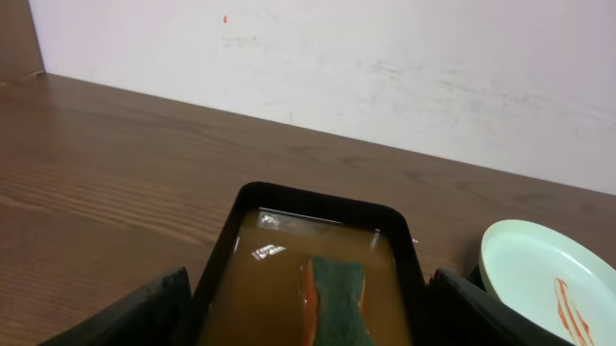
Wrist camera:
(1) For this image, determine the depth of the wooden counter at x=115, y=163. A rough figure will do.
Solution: 404 millimetres.
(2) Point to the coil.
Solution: Not in the image.
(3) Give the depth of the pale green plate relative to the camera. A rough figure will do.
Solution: 345 millimetres.
